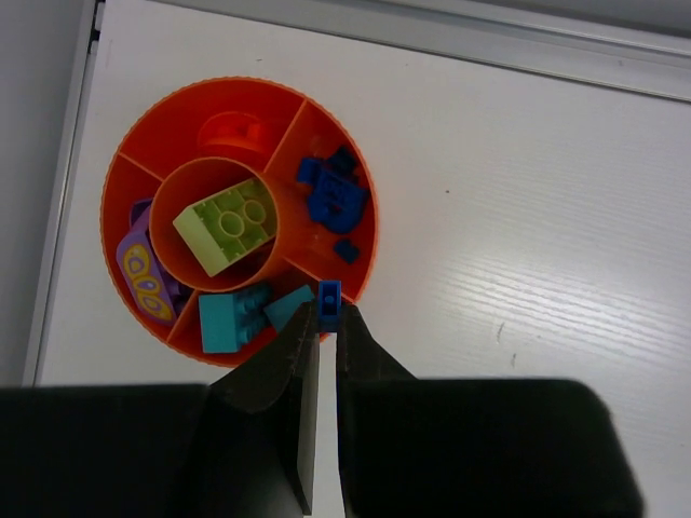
Does the surface at 346,219 sit beyond the 0.1 m mark from the camera? Answer yes or no.
Answer:
yes
Distance from the surface at 456,87 to the surface at 258,255? Report lengths in m. Leave out the unit.
Answer:
0.183
Q: distance between the surface at 502,32 and the surface at 265,236? Report lengths in m. Leave out the unit.
Answer:
0.230
Give me the depth of the surface at 456,87. Report lengths in m. Leave out the unit.
Answer:
0.291
Is the surface at 36,87 nearer the camera than the surface at 502,32 is? Answer yes or no.
Answer:
no
Does the surface at 265,236 fall at a range of less than 0.089 m from the camera? Answer yes or no.
Answer:
no
From where this photo was taken, how far away is the surface at 518,81? Report lengths in m. Leave out the unit.
Answer:
0.286
Need depth of the surface at 258,255 from the camera. Report lengths in m. Leave out the unit.
Answer:
0.214
